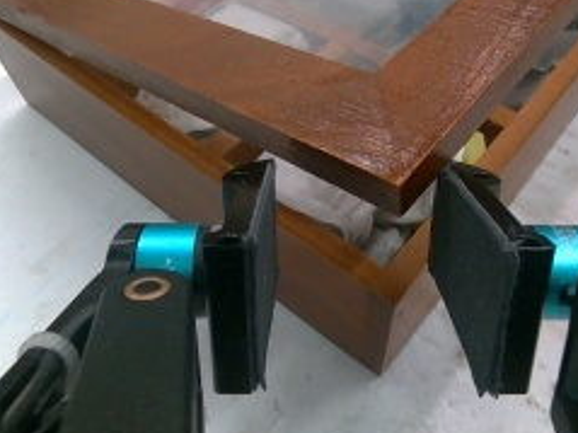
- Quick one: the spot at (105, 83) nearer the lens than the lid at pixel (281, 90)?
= Nope
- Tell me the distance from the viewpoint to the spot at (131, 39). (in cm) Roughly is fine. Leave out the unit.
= 13
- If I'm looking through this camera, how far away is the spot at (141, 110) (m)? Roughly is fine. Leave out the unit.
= 0.15
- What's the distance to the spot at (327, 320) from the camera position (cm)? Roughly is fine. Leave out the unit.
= 15
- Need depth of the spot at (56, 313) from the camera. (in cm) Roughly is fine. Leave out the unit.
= 18
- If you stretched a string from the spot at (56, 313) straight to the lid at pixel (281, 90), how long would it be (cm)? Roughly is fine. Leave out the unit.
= 12
